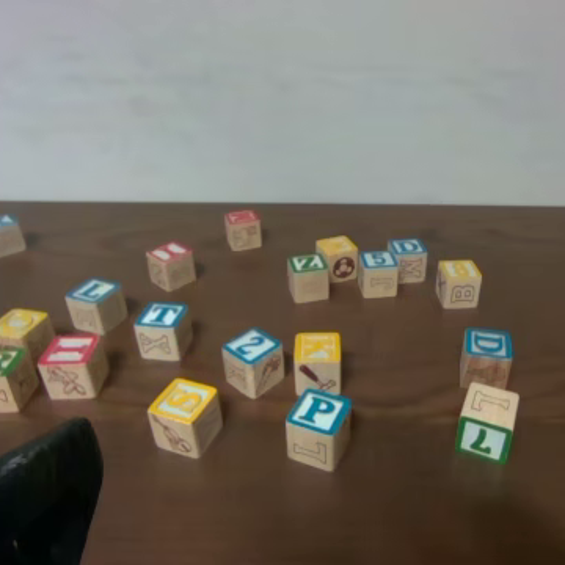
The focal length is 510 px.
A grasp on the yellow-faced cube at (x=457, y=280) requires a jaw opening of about 3.5 centimetres.
